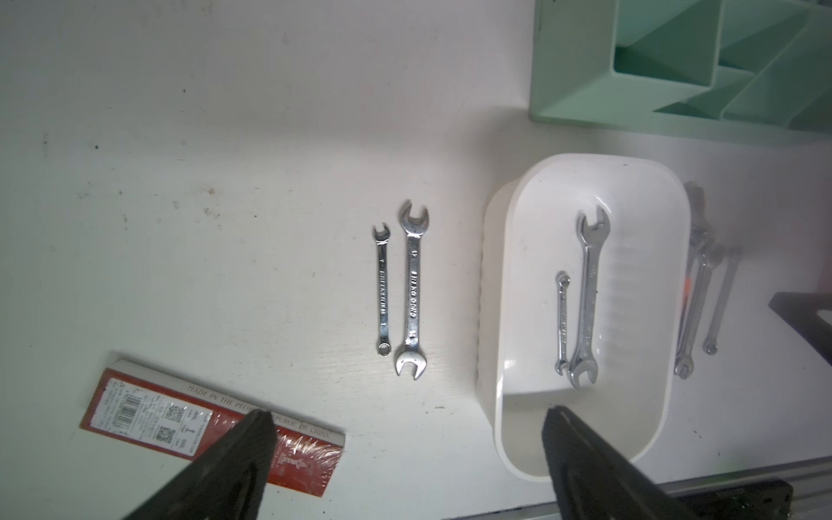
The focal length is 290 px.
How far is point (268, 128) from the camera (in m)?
0.232
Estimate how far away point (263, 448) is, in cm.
8.9
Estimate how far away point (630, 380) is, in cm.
28.3
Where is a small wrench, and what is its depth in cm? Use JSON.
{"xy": [735, 253], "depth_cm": 33.5}
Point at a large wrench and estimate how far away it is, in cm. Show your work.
Position in the image: (408, 354)
Opposite edges: (410, 362), (413, 220)
Size in the image = √((413 − 410)² + (362 − 220)²) = 142 px
Physical size ≈ 12.4 cm
Distance = focal length × physical size / size in the image = 290 × 12.4 / 142 = 25.3 cm
